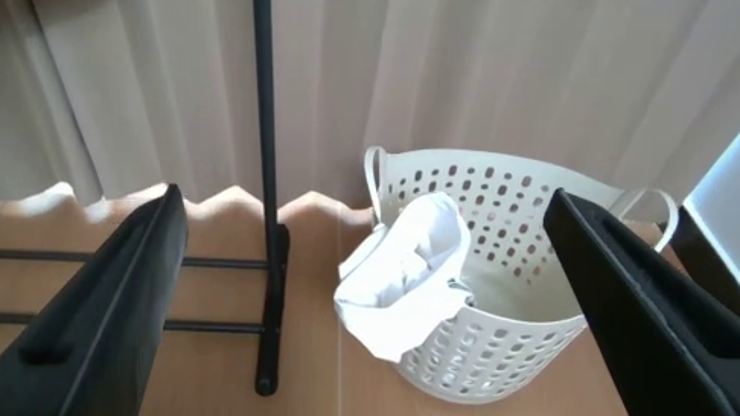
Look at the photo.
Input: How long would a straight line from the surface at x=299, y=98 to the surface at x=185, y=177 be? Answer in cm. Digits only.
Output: 33.1
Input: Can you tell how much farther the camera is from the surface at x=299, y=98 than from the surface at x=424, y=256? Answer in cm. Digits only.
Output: 30.0
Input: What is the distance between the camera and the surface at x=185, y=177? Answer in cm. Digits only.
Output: 110.0
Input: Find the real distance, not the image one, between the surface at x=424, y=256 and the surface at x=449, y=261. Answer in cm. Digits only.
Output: 6.3
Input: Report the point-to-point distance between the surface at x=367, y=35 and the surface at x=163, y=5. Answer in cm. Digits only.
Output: 36.7
